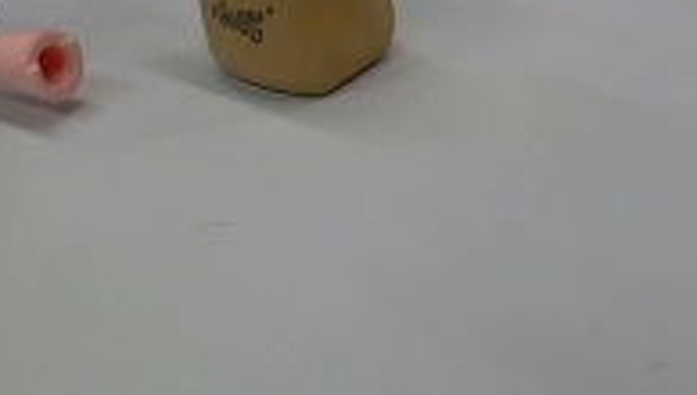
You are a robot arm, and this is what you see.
Question: Going by depth from the camera, is the spot at pixel (368, 339) the nearer one relative to the spot at pixel (242, 127)?
1: No
2: Yes
Answer: 2

Question: Tell me the distance between the camera and the spot at pixel (220, 87).
1: 0.18 meters
2: 0.09 meters
3: 0.05 meters
4: 0.35 meters
Answer: 4

Question: What's the distance from my viewpoint to the spot at pixel (407, 59)?
1: 0.73 meters
2: 0.17 meters
3: 0.08 meters
4: 0.35 meters
Answer: 4

